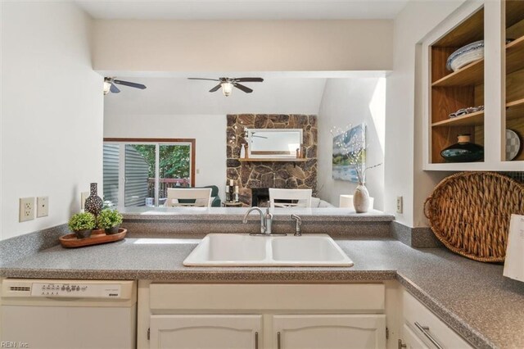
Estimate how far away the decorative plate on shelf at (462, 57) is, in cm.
121.4
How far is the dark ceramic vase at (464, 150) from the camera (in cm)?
124.4
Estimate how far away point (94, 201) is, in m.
1.664
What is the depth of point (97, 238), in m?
1.568
